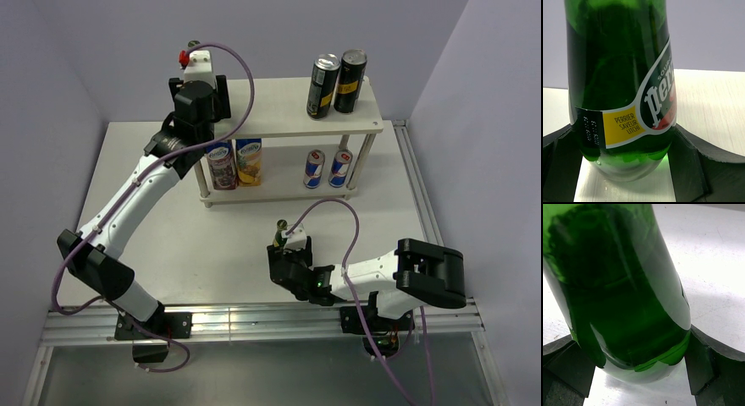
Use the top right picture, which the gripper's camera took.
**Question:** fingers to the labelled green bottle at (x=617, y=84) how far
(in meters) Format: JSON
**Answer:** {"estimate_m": 0.069}

